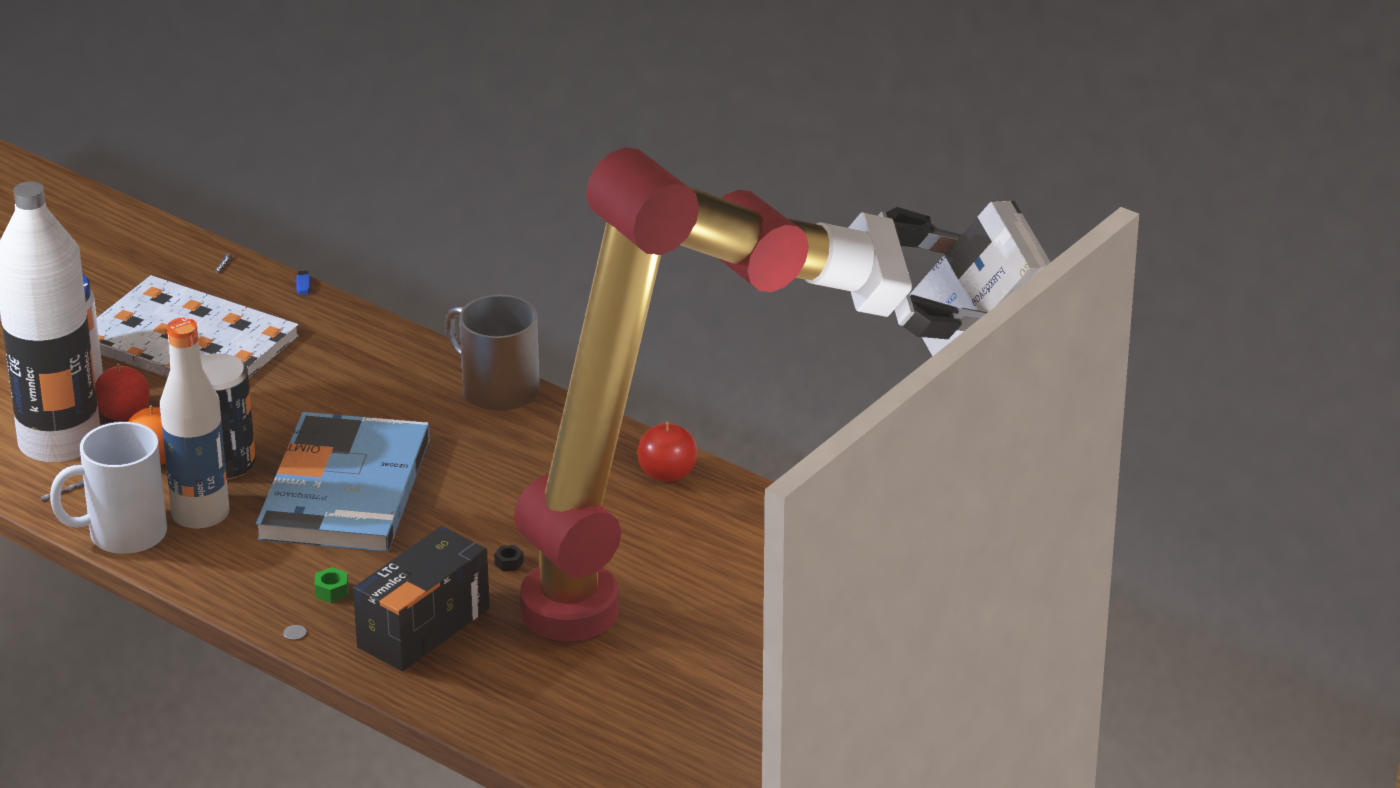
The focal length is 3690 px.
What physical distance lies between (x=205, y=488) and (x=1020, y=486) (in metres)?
0.885

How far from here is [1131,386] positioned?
5.470m

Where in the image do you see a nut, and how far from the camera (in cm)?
(508, 558), 373.7 cm

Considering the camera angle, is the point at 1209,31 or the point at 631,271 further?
the point at 1209,31

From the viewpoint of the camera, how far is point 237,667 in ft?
16.189

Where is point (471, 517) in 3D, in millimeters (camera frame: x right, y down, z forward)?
(-236, 128, 3817)

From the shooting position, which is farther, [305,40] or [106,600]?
[305,40]

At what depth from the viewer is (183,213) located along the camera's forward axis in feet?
19.265

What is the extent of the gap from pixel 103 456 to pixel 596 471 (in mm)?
553

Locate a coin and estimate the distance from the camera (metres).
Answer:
(294, 632), 3.658 metres

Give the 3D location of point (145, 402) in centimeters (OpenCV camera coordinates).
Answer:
(-59.2, 0.9, 394.5)

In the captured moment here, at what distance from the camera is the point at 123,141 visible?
605.5 cm

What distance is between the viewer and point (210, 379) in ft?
12.497

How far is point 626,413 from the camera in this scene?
541.6 cm

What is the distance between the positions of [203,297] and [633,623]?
29.51 inches

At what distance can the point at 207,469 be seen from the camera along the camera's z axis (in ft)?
12.353

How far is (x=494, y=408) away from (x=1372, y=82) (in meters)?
2.663

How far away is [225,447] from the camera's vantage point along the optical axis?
384.3 cm

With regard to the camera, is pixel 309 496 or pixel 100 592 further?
pixel 100 592
